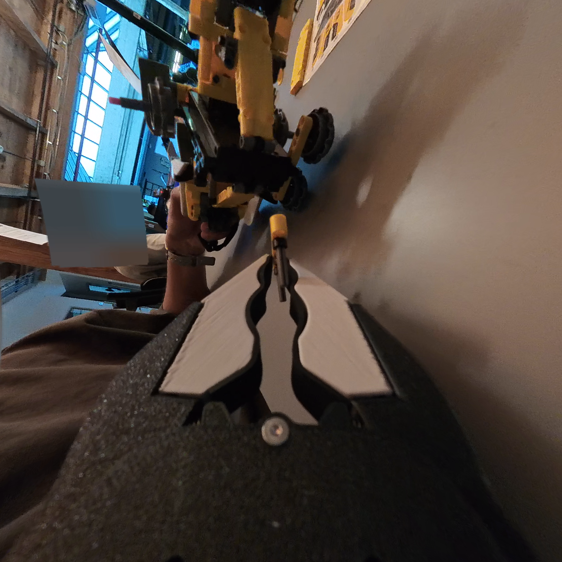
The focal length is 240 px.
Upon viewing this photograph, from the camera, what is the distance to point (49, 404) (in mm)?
261

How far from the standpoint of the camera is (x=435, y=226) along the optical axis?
0.115 m

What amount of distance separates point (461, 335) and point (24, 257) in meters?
2.240

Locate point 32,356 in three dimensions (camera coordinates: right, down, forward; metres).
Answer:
(-0.335, 0.101, 0.318)

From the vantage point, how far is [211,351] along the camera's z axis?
75mm

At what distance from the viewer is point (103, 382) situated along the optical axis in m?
0.299

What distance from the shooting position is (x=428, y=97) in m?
0.132

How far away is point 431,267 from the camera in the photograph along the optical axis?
4.43 inches

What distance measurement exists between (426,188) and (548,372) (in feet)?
0.301

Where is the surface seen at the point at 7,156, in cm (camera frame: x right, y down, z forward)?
(-449.3, -205.0, 387.3)

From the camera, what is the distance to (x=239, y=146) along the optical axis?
0.492ft

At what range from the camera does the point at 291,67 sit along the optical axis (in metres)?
0.338

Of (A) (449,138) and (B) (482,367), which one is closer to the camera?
(B) (482,367)

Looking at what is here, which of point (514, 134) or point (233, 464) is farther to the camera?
point (514, 134)

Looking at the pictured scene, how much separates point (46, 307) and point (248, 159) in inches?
219.90

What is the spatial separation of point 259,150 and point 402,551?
6.85 inches

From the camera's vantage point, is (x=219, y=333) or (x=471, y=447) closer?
(x=471, y=447)
